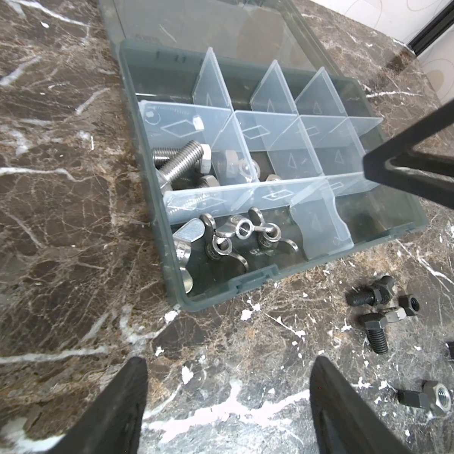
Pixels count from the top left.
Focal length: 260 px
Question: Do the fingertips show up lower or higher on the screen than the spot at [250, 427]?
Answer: higher

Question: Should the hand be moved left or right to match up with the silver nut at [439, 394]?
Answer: right

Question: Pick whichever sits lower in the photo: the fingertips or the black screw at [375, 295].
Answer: the fingertips

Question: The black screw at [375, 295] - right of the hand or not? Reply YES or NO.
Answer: YES

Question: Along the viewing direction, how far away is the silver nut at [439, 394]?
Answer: 265 mm

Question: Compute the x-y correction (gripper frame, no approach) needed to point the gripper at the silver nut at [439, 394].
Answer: right 221 mm; down 178 mm

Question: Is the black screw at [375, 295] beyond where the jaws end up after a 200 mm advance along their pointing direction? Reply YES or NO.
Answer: NO

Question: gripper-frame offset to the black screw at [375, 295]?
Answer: right 153 mm; down 89 mm; forward 142 mm

